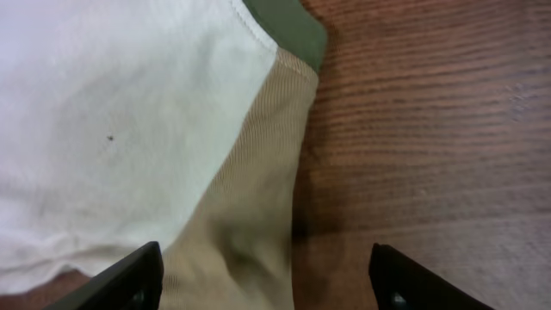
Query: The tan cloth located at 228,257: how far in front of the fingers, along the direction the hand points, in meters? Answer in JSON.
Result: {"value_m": 0.018}
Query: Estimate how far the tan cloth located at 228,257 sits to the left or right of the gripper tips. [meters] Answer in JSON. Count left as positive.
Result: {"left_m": 0.019}
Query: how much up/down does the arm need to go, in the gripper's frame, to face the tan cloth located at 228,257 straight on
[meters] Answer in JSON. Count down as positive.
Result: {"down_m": 0.019}
